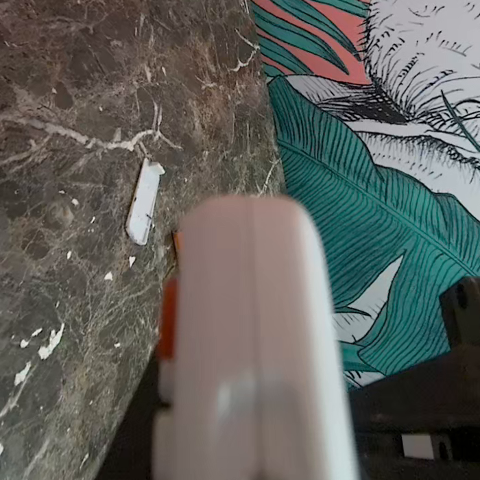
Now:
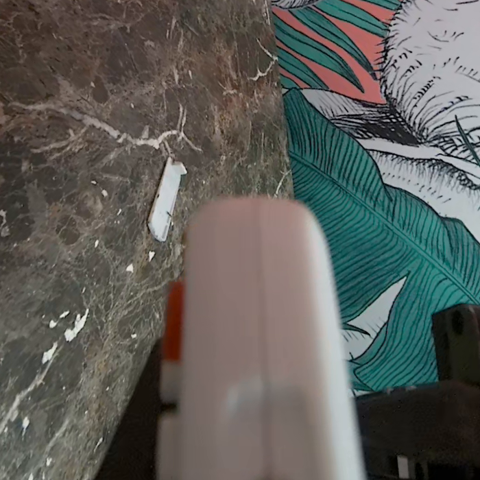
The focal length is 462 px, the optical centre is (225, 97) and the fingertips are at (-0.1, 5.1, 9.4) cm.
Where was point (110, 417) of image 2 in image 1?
[95, 431]
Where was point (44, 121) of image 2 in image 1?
[0, 133]
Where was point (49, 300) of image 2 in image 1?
[18, 319]
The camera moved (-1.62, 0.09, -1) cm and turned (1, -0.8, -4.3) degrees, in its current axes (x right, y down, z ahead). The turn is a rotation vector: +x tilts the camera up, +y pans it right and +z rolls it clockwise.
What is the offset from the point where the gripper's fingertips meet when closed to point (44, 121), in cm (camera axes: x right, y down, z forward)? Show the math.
Same point in image 1: (0, 133)
Lens distortion: small
With the camera's turn undone = (0, 133) rotated by (-1, 0.8, 4.3) degrees = (5, 124)
Parallax in x = 5 - 44 = -39 px
Pixels from centre = 5 - 225 = -220 px
Depth = (focal length * move right - pixels from centre * move ahead) / parallax = (462 * (-1.62) - (-220) * (-1)) / (-39) = (-748.44 - 220) / (-39) = -968.44 / (-39) = 24.8 cm
Right of the camera = (x - centre x) * depth / focal length = (44 - 225) * 24.8 / 462 = -9.7 cm
Down from the camera = (y - centre y) * depth / focal length = (121 - 97) * 24.8 / 462 = 1.3 cm
From the fingertips = (right, down, depth) - fingertips = (-9.7, 1.3, 24.8) - (-0.1, 5.1, 9.4) = (-9.6, -3.8, 15.4) cm
Between the fingers? no
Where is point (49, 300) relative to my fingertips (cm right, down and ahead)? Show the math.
Same point in image 1: (18, 319)
Lens distortion: small
With the camera's turn undone = (18, 319) rotated by (-1, 0.8, 4.3) degrees = (8, 312)
Parallax in x = 8 - 49 = -41 px
Pixels from centre = 8 - 225 = -217 px
Depth = (focal length * move right - pixels from centre * move ahead) / parallax = (462 * (-1.62) - (-217) * (-1)) / (-41) = (-748.44 - 217) / (-41) = -965.44 / (-41) = 23.5 cm
Right of the camera: about -9.0 cm
Down from the camera: about 9.7 cm
From the fingertips = (right, down, depth) - fingertips = (-9.0, 9.7, 23.5) - (-0.1, 5.1, 9.4) = (-8.9, 4.6, 14.1) cm
Between the fingers? no
